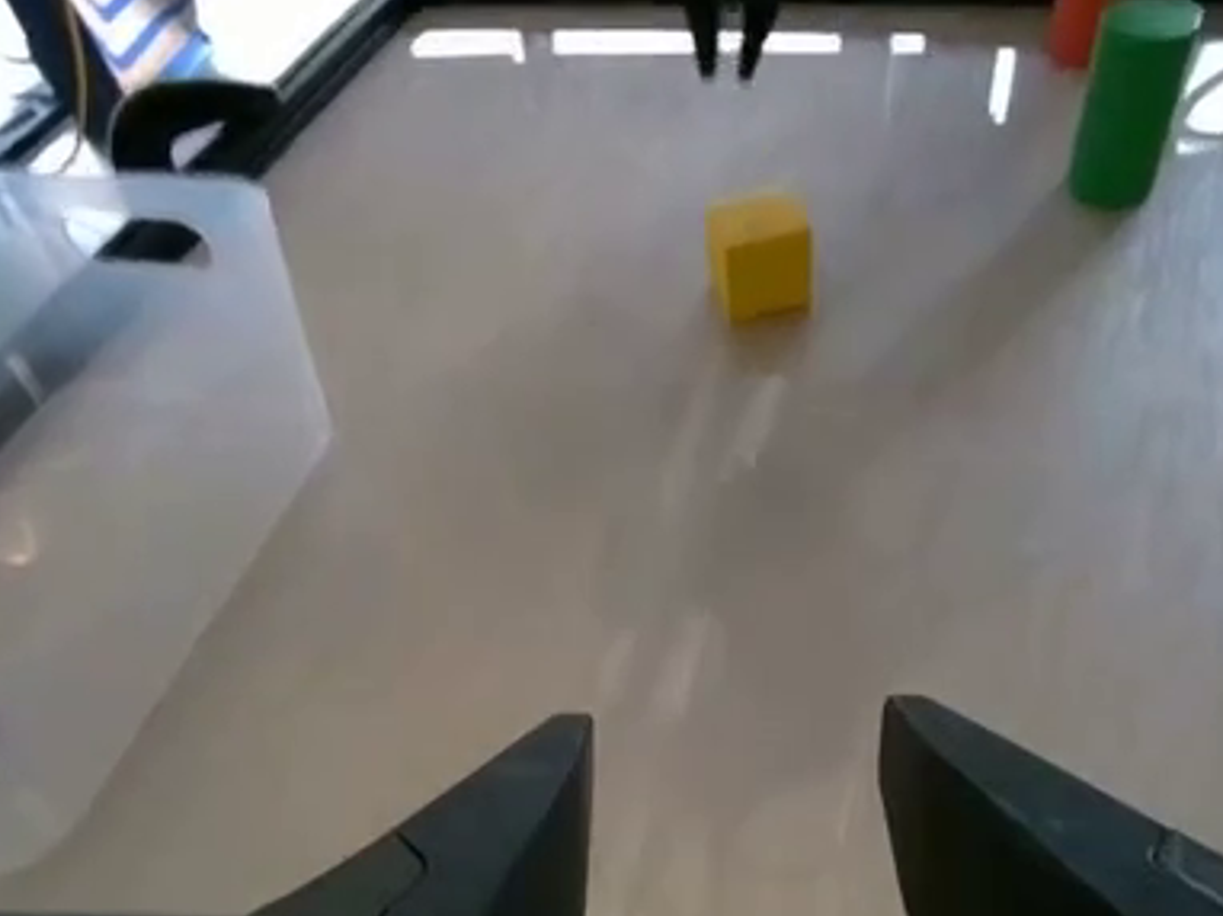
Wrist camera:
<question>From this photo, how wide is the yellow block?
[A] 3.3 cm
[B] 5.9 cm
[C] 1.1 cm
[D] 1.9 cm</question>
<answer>[A]</answer>
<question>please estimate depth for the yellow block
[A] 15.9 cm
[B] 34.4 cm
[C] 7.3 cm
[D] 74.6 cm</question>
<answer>[B]</answer>
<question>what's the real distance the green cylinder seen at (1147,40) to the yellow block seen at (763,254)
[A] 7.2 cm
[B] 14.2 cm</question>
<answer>[B]</answer>
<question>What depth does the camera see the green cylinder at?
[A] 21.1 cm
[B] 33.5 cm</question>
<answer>[B]</answer>
